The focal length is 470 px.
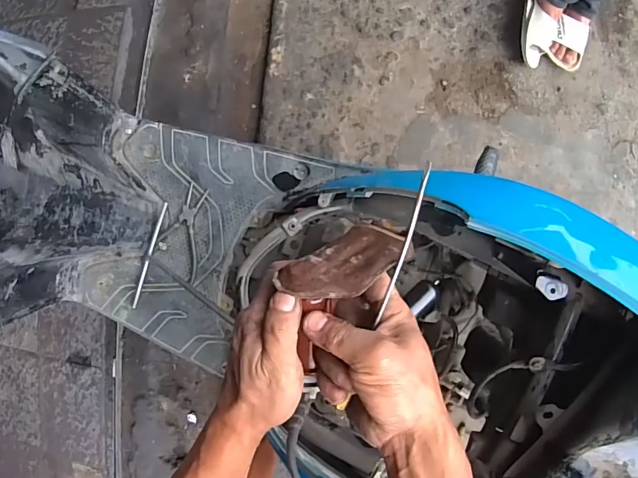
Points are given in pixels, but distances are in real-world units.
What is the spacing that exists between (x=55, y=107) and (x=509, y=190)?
58.5 cm

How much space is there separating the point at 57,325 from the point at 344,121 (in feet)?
2.743

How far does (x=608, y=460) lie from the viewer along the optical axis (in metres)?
0.358

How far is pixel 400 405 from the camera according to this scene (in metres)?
0.292

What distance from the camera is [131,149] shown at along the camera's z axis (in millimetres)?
779

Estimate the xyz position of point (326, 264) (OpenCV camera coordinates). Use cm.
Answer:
(0.5, 1.8, 33.0)

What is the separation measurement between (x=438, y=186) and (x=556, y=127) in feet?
2.370

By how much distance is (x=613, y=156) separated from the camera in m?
0.994

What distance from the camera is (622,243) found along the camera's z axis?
1.299ft

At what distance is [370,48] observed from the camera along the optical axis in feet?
3.315

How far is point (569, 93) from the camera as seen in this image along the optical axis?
992 millimetres

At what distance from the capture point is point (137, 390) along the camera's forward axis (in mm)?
1052

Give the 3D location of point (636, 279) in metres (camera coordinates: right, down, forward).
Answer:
(0.303, 0.026, 0.374)

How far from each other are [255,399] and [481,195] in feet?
0.949

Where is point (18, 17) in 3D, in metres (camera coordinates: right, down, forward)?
(-0.755, -0.623, 0.964)

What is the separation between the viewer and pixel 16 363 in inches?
40.33
